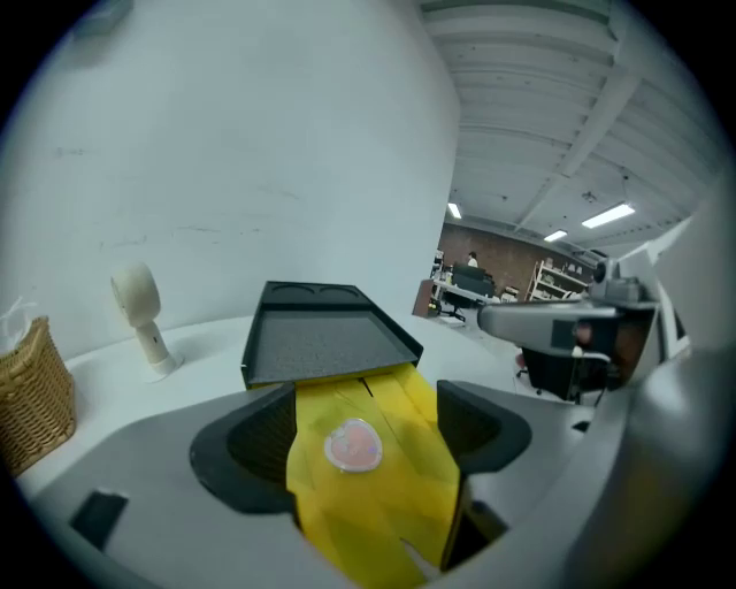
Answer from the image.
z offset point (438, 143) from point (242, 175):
65.1 centimetres
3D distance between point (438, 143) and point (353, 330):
137.0 centimetres
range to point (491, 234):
412.4 centimetres
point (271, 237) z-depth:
35.3 centimetres
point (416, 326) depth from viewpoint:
47.2 centimetres
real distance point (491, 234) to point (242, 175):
560.2 centimetres
